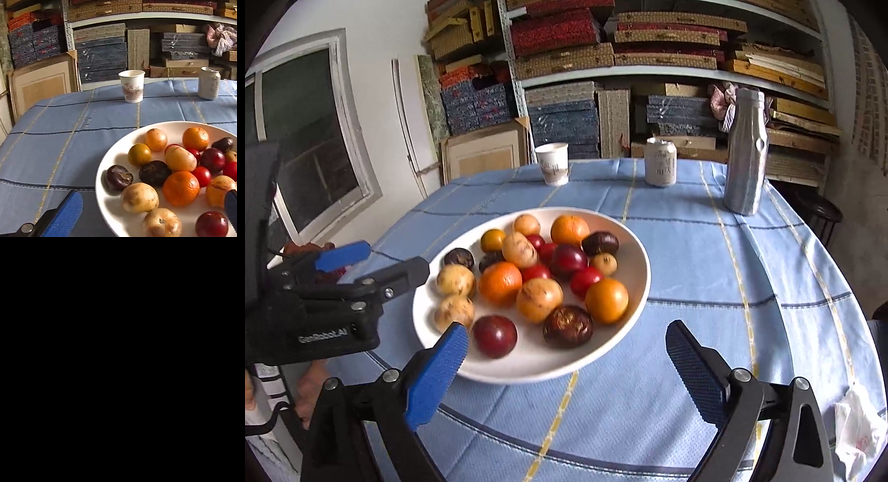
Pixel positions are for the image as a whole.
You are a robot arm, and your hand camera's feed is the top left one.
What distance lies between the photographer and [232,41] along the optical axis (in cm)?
103.8

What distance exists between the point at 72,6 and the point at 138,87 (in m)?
1.06

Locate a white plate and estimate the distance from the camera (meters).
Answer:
[121,229], 0.164 meters

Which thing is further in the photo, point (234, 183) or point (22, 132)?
point (22, 132)

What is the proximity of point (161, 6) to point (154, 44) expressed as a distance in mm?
344

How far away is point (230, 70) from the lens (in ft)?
3.79

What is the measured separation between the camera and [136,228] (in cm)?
17.4

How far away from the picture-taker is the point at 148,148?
26.0 cm

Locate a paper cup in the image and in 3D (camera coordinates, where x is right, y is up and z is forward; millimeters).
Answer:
(131,86), at (35, 89, 474)

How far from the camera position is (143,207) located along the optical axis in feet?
0.56

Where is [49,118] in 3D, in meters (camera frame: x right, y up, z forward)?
(-0.208, 0.005, 0.496)

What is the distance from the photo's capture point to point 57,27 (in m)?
1.23

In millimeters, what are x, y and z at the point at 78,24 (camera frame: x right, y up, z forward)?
(-334, 712, 1163)

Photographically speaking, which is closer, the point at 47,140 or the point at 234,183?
the point at 234,183

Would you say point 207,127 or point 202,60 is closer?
point 207,127

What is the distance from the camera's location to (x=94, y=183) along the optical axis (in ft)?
0.88

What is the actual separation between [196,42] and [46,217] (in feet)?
4.67

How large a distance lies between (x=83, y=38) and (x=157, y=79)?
673mm

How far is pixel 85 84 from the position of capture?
4.620 ft

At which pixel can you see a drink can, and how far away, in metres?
(209, 83), 0.442 metres
